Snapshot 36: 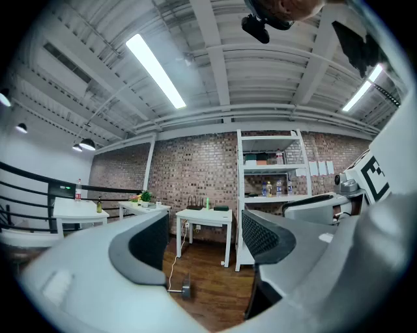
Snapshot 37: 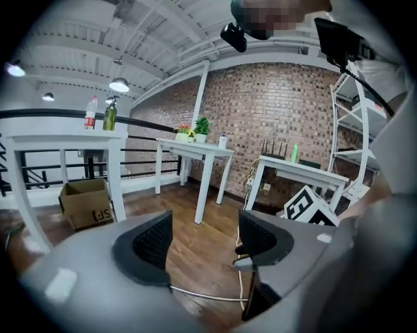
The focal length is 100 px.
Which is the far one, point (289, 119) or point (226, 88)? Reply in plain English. Point (226, 88) is further.
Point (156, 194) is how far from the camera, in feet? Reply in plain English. It's roughly 4 feet from the lens.
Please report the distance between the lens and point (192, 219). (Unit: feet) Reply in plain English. 3 feet.
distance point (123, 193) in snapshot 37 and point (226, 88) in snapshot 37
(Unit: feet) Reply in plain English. Just about 8 feet.
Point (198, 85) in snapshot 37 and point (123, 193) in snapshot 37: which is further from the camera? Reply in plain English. Point (198, 85) in snapshot 37 lies farther out.
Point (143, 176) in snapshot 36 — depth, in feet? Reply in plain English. Maybe 8 feet.
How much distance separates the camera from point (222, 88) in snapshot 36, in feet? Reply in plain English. It's roughly 4 feet from the lens.
